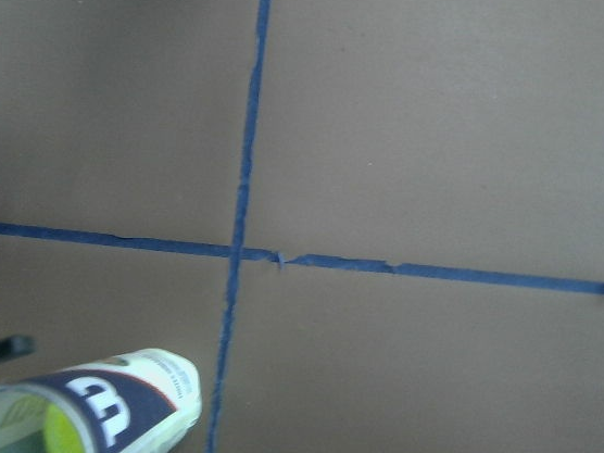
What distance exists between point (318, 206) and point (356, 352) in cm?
12.3

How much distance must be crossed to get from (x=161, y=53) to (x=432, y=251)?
294 millimetres

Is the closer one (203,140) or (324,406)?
(324,406)

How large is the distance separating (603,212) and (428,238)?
146 millimetres

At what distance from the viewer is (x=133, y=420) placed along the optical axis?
0.286m

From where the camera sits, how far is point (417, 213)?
0.421 m

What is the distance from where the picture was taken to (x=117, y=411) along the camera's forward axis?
27.7cm

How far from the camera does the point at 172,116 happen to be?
1.440ft

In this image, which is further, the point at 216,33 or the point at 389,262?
the point at 216,33

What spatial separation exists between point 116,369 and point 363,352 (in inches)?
7.56

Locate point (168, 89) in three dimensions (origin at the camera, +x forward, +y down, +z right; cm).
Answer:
(44.2, -12.1, -11.8)

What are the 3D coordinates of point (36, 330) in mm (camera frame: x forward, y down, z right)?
(421, 87, -223)

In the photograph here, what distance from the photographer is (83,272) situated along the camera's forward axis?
0.425 m

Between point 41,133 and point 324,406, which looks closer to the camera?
point 324,406

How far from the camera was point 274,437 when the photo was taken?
1.326 ft

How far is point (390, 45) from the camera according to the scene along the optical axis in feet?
1.442

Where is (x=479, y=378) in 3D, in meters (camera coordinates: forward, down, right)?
(0.404, 0.121, 0.142)

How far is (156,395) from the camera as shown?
0.321m

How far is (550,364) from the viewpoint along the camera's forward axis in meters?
0.404

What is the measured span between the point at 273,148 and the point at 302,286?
0.121m

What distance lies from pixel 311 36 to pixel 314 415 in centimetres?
32.2
